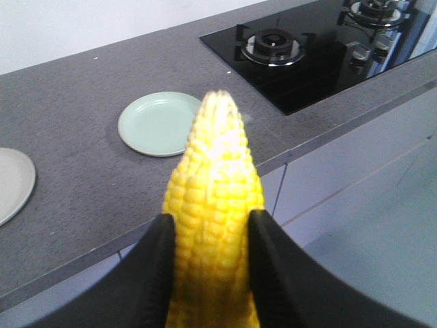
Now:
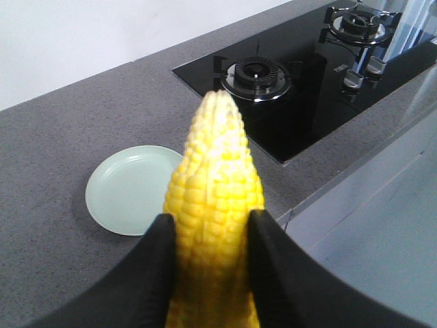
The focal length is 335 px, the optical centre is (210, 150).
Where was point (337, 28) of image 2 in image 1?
[355, 11]
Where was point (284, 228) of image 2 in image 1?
[283, 173]
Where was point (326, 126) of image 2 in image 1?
[330, 89]
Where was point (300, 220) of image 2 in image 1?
[299, 167]
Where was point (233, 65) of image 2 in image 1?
[254, 36]
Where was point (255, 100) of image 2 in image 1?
[269, 65]
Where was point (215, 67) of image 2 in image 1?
[237, 36]
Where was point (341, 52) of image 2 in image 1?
[355, 31]
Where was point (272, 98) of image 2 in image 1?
[286, 64]
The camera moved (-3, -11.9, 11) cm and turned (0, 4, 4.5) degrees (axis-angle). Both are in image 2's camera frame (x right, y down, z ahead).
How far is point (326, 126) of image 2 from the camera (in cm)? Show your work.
Same point in image 1: (330, 89)
Lens distortion: small
Without the rotation = (330, 89) rotated by (0, -4, -4.5) degrees = (299, 82)
Disparity in y = 82 - 126 = -44 px
Pixels from centre = 82 - 150 = -68 px
Depth = (focal length * move down - pixels from centre * move ahead) / disparity = (335 * (-11.9) - (-68) * 11) / (-44) = (-3986.5 - (-748)) / (-44) = -3238.5 / (-44) = 73.6 cm
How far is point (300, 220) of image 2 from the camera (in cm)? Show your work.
Same point in image 1: (299, 167)
Lens distortion: small
Without the rotation = (299, 167) rotated by (0, -4, -4.5) degrees = (275, 161)
Disparity in y = 161 - 220 = -59 px
Pixels from centre = 161 - 150 = 11 px
Depth = (focal length * move down - pixels from centre * move ahead) / disparity = (335 * (-11.9) - 11 * 11) / (-59) = (-3986.5 - 121) / (-59) = -4107.5 / (-59) = 69.6 cm
